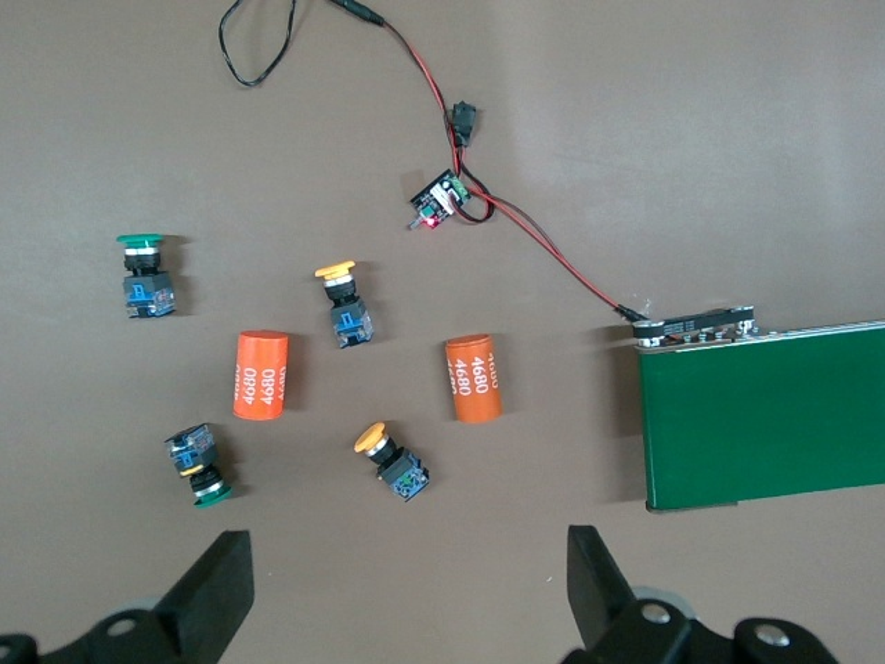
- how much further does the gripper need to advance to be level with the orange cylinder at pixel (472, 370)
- 34 cm more.
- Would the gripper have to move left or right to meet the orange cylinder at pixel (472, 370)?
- Hmm, right.
